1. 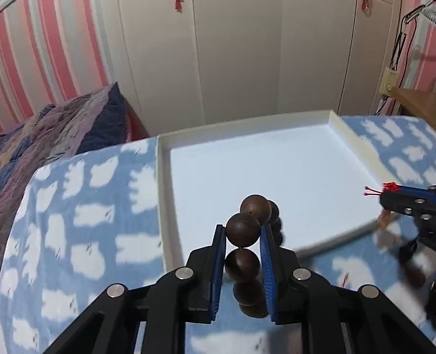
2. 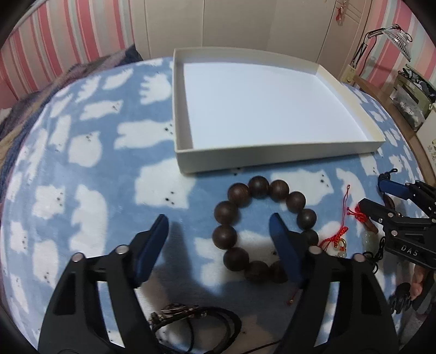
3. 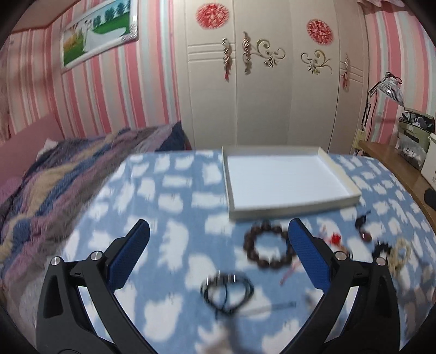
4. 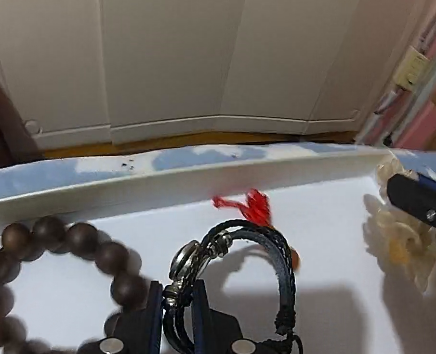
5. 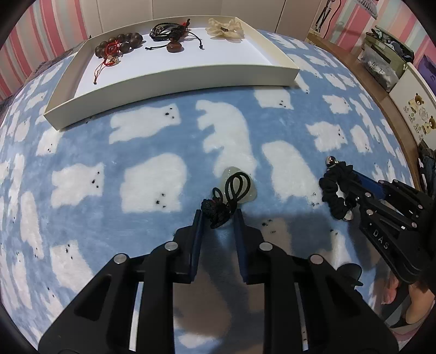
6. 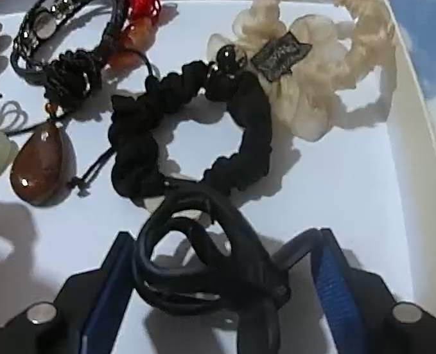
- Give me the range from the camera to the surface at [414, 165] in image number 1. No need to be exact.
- Approximately 31 cm.
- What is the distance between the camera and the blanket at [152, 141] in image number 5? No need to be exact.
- About 14 cm from the camera.
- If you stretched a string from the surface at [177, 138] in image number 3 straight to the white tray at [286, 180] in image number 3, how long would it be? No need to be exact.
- approx 91 cm
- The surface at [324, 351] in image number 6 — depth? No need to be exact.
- Somewhere near 12 cm.
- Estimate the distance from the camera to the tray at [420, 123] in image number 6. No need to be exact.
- Its depth is about 13 cm.
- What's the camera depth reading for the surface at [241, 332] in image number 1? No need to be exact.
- Depth: 19 cm.
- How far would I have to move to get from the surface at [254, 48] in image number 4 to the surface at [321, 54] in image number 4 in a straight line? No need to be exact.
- Straight line: 26 cm.
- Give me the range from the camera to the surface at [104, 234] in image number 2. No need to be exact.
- Maybe 12 cm.
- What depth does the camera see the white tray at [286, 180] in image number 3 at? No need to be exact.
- That's 40 cm.
